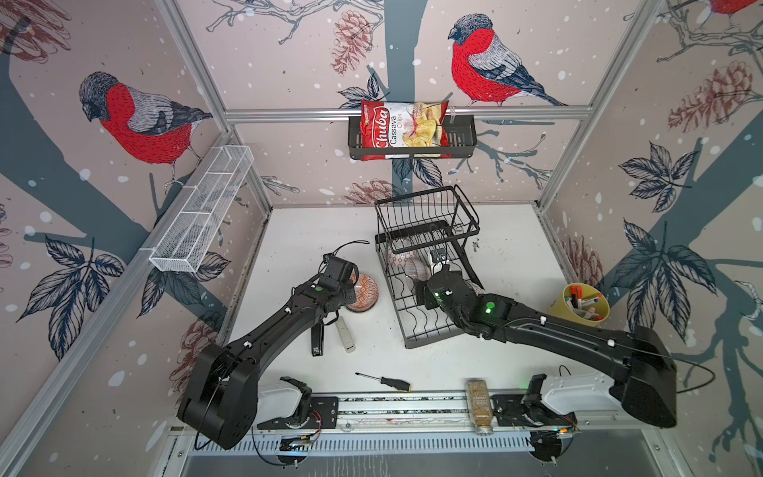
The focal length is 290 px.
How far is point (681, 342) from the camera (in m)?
0.676
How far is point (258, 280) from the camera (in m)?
1.014
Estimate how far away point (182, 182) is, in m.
0.793
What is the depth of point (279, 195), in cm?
123.8
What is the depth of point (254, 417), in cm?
45.3
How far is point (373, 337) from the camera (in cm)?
87.7
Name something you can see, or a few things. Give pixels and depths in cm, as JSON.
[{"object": "aluminium base rail", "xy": [433, 424], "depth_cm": 73.6}, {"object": "black stapler", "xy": [316, 329], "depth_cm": 84.5}, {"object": "black yellow screwdriver", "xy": [404, 386], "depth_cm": 77.4}, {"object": "grain filled jar", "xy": [479, 406], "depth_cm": 71.3}, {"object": "white rectangular block", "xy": [348, 342], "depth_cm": 83.1}]
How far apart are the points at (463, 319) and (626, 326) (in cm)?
61.4
